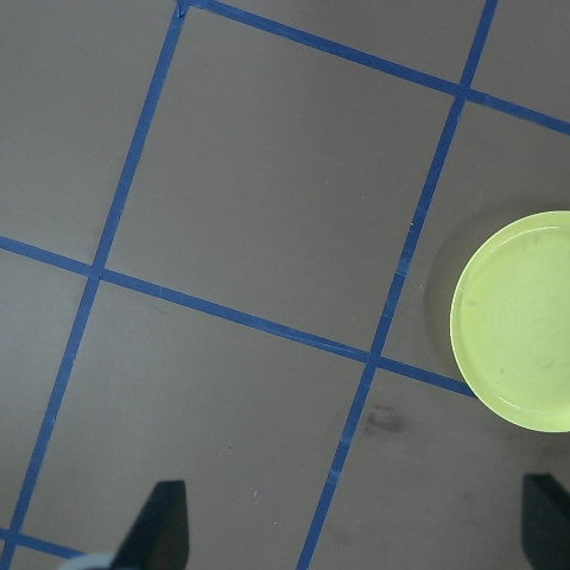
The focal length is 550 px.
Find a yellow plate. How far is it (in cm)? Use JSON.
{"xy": [558, 323], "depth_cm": 46.8}
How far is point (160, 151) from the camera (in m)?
0.45
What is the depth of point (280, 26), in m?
0.45
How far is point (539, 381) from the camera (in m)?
0.47
